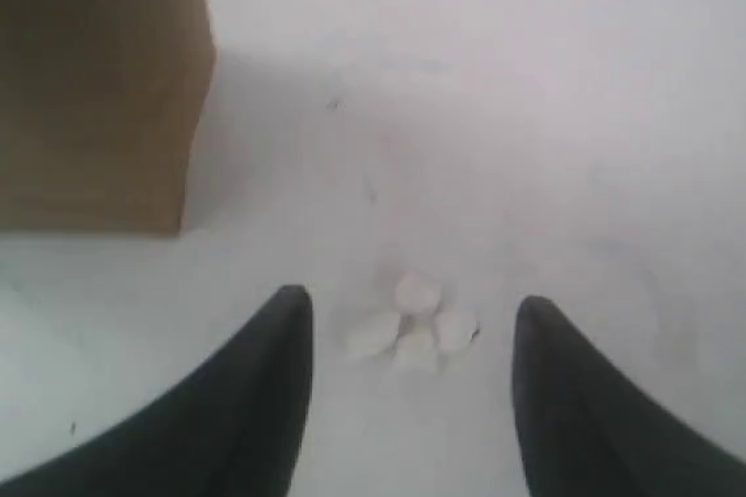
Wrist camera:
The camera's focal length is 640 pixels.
**Along the approach direction, how far is the white lumps at (417, 293) past the fingertips? A rough figure will do. Use a full sentence.**
Only counting the approach direction, the white lumps at (417, 293) is forward of the fingertip plane by 9 inches.

